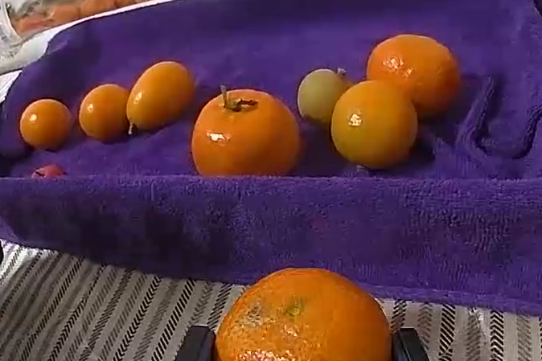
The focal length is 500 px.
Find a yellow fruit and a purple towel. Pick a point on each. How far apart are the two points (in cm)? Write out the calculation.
Yellow fruit: at (375, 118), depth ≈ 18.1 cm
Purple towel: at (504, 213), depth ≈ 13.0 cm
Gap across the image ≈ 4.6 cm
Depth gap = 18.1 − 13.0 = 5.1 cm
Straight-line distance = √(gap across the image² + depth gap²) = √(4.6² + 5.1²) = 6.9 cm
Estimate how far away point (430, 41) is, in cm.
20.3
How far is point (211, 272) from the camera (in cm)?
18.1
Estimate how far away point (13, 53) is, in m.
0.433
